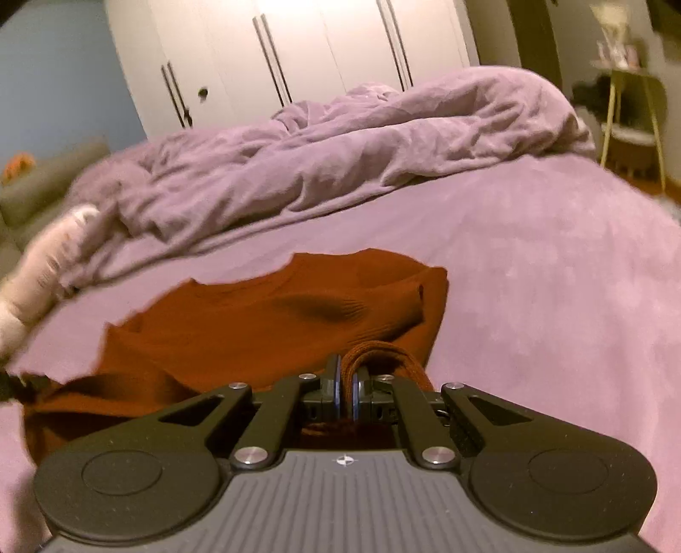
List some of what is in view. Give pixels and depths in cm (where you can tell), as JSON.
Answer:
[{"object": "crumpled purple duvet", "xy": [340, 158], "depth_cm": 52.3}, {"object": "small side table", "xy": [622, 74]}]

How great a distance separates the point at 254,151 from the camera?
0.82 metres

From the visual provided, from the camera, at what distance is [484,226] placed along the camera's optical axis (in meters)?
0.34

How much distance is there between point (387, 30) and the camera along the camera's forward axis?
1.49 m

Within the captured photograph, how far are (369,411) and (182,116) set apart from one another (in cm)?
257.8

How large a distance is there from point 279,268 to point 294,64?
1.93 meters

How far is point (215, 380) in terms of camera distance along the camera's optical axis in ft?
0.86

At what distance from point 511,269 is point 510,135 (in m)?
0.37

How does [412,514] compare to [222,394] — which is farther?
[222,394]

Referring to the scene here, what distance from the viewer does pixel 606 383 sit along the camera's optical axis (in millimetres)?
152

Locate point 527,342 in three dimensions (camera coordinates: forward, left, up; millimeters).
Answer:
(208, -137, -41)

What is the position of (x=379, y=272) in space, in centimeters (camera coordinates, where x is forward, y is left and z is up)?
(31.5, -3.4, 1.5)

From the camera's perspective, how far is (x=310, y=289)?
34.0cm

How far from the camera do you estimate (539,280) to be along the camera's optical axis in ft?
0.83

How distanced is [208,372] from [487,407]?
264 millimetres

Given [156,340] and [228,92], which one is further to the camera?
[228,92]

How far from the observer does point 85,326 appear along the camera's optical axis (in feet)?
1.62

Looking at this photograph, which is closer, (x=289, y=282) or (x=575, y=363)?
(x=575, y=363)
